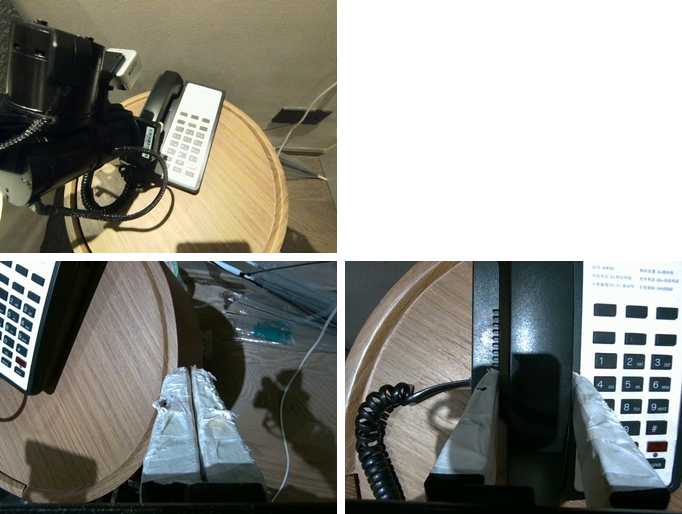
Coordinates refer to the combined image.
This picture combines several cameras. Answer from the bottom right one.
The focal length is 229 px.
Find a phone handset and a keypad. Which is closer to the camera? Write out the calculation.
Phone handset: pixel (539, 331), depth ≈ 9.8 cm
Keypad: pixel (633, 384), depth ≈ 15.5 cm
Compare the depths: 9.8 < 15.5
Closer: phone handset
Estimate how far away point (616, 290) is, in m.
0.151
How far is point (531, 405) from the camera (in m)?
0.098
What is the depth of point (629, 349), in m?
0.154
